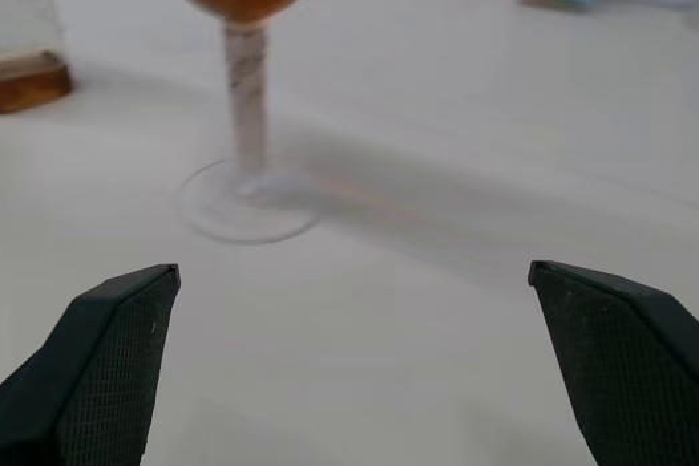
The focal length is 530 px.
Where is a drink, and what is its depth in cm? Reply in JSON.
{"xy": [9, 85], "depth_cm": 32.3}
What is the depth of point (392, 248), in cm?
23.3
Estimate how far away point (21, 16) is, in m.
0.310
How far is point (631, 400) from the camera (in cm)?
7.1
